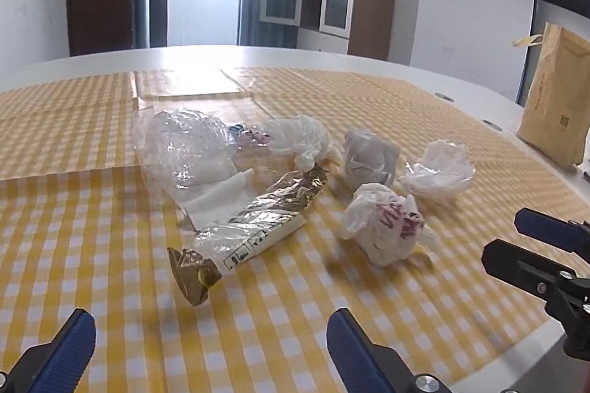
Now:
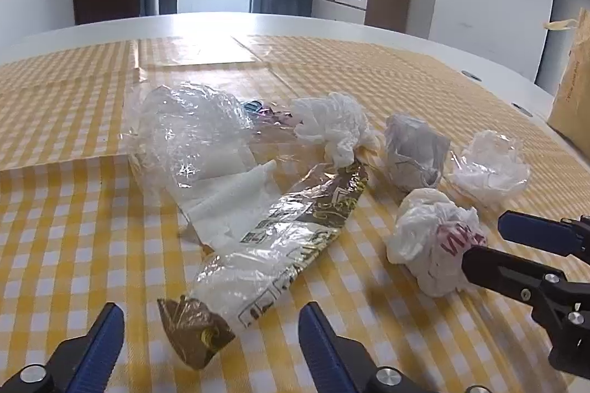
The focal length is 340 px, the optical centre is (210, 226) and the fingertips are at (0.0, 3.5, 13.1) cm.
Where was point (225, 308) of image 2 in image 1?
[214, 256]
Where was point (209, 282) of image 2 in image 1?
[203, 242]
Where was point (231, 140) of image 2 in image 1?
[218, 153]
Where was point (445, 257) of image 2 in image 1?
[385, 231]
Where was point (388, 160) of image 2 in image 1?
[346, 167]
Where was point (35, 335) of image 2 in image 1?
[65, 294]
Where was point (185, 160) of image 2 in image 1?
[182, 168]
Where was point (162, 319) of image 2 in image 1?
[171, 264]
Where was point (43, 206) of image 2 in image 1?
[65, 205]
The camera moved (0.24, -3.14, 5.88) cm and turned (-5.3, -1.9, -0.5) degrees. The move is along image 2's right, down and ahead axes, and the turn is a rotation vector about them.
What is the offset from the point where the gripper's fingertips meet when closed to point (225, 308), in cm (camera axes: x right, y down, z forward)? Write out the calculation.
Match in image 1: (214, 256)
Lens distortion: small
Corrected for the turn = (214, 256) rotated by (5.3, 1.9, 0.5) degrees = (225, 225)
Shift in y = 225 - 308 = -83 px
Pixels from centre = 225 - 226 = -1 px
Depth = (focal length · move down - pixels from centre · move ahead) / shift = (340 · (-3.14) - (-1) · 5.88) / (-83) = (-1067.6 - (-5.88)) / (-83) = -1061.72 / (-83) = 12.8 cm
Right of the camera = (x - centre x) · depth / focal length = (225 - 210) · 12.8 / 340 = 0.6 cm
Down from the camera = (y - centre y) · depth / focal length = (308 - 226) · 12.8 / 340 = 3.1 cm
Offset = (right, down, depth) - fingertips = (0.6, 3.1, 12.8) - (0.0, 3.5, 13.1) = (0.6, -0.4, -0.3) cm
Would closing now pinch that exact spot? yes
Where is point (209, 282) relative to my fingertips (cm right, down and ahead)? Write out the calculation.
Match in image 1: (203, 242)
Lens distortion: small
Corrected for the turn = (203, 242) rotated by (5.3, 1.9, 0.5) degrees = (214, 211)
Shift in y = 211 - 282 = -71 px
Pixels from centre = 211 - 226 = -15 px
Depth = (focal length · move down - pixels from centre · move ahead) / shift = (340 · (-3.14) - (-15) · 5.88) / (-71) = (-1067.6 - (-88.2)) / (-71) = -979.4 / (-71) = 13.8 cm
Right of the camera = (x - centre x) · depth / focal length = (209 - 210) · 13.8 / 340 = 0.0 cm
Down from the camera = (y - centre y) · depth / focal length = (282 - 226) · 13.8 / 340 = 2.3 cm
Offset = (right, down, depth) - fingertips = (0.0, 2.3, 13.8) - (0.0, 3.5, 13.1) = (0.0, -1.2, 0.7) cm
Would closing now pinch that exact spot? maybe
